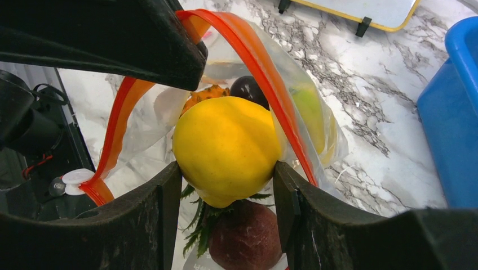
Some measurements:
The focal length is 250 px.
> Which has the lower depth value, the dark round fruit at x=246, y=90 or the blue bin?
the dark round fruit
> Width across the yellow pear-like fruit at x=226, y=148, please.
My estimate is 5.7 cm.
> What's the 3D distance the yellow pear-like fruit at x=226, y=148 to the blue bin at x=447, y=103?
Roughly 31.6 cm in a straight line.
